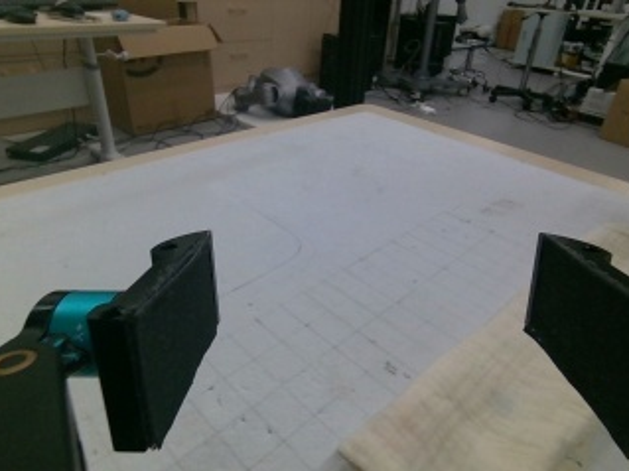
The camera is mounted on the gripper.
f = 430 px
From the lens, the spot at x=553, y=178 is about 47.9cm away.
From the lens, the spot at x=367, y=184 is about 43.7cm away.
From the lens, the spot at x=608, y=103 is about 289.4cm away.
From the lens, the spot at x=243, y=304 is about 27.6cm away.
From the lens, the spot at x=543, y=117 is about 314.9cm away.
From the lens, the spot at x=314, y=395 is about 22.0cm away.
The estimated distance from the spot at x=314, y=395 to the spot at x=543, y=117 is 353.6cm.
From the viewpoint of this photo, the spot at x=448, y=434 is 18.7cm away.
